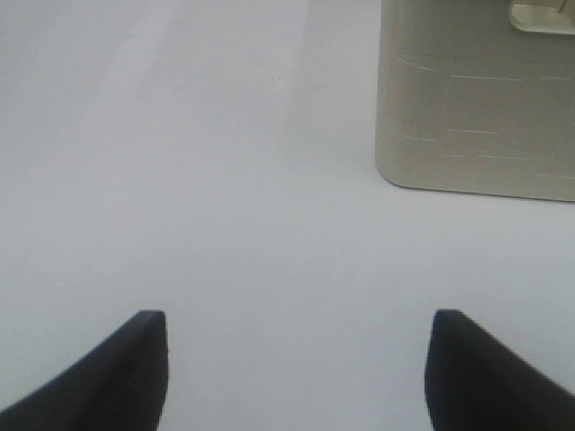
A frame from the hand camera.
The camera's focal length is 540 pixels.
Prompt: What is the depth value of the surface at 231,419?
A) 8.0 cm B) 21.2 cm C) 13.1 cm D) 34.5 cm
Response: D) 34.5 cm

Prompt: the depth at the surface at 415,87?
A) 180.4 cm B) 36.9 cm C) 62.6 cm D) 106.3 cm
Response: B) 36.9 cm

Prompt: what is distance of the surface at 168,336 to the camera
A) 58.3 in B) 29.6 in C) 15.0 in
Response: C) 15.0 in

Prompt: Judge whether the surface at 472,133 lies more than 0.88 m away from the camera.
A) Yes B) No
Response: B) No

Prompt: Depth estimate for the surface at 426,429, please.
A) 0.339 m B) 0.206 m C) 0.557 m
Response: A) 0.339 m

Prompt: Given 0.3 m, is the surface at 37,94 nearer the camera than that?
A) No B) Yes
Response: A) No

